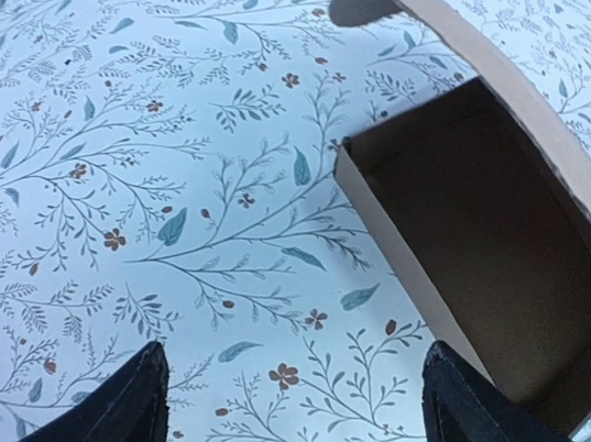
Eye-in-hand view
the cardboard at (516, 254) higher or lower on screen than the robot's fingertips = higher
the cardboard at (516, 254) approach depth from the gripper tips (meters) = 0.156
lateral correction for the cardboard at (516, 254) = right
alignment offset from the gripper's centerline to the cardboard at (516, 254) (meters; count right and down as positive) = [0.184, 0.089]
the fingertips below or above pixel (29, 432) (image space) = above
